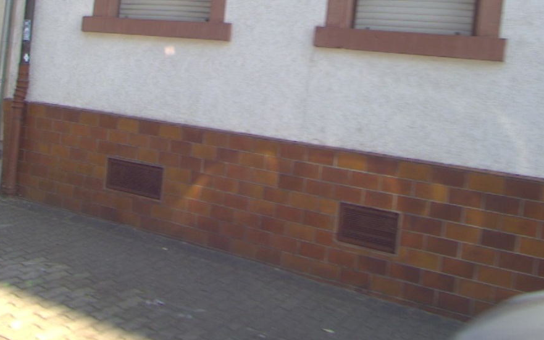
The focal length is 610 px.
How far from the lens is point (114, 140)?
580 centimetres

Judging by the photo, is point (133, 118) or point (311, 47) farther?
point (133, 118)

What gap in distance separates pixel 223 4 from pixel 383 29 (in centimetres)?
143

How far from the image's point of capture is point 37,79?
6.29m

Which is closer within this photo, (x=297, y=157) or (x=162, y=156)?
(x=297, y=157)

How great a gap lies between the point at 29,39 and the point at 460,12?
430 centimetres

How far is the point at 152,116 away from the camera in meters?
5.68

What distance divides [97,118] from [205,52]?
131 cm

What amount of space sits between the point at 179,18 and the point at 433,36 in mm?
2439

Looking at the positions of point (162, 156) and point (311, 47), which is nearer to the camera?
point (311, 47)

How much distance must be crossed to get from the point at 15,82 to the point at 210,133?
2.51m

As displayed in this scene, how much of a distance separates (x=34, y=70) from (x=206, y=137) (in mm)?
2307

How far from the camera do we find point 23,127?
20.7ft

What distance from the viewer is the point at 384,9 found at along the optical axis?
4788 millimetres

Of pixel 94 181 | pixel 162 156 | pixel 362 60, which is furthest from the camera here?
pixel 94 181

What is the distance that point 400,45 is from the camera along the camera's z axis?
4.54 meters

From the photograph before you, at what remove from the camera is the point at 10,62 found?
21.6 feet

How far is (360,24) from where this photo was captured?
4.88 metres

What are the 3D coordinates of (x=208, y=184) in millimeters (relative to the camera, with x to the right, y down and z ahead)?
(-559, 122, 5346)

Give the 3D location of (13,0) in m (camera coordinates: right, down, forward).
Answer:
(-2.86, -1.80, 6.51)

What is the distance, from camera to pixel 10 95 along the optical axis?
6.50 metres

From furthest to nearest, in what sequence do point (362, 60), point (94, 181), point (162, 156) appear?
point (94, 181), point (162, 156), point (362, 60)

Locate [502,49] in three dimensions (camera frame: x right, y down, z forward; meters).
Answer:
(1.61, -0.81, 4.25)
